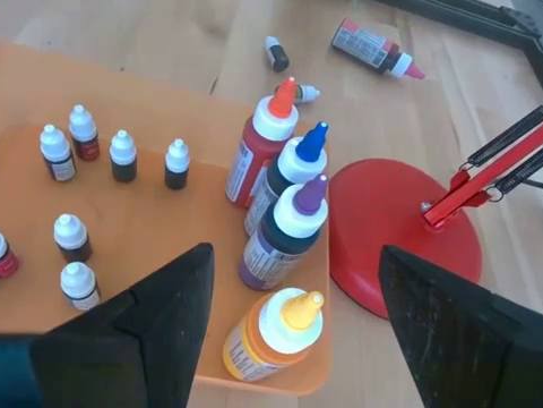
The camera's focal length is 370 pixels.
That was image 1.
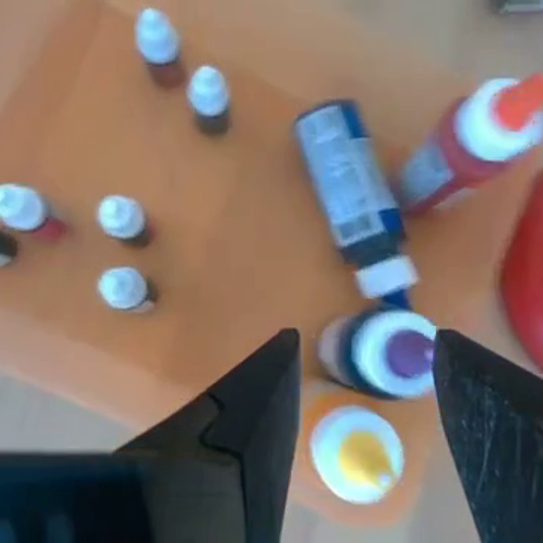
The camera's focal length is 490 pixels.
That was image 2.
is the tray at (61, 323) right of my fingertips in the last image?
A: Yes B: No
B
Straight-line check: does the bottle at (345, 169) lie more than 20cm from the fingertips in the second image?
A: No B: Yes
A
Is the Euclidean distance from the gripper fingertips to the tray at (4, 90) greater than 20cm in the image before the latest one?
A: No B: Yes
B
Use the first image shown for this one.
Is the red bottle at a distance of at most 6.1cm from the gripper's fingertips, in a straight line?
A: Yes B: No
B
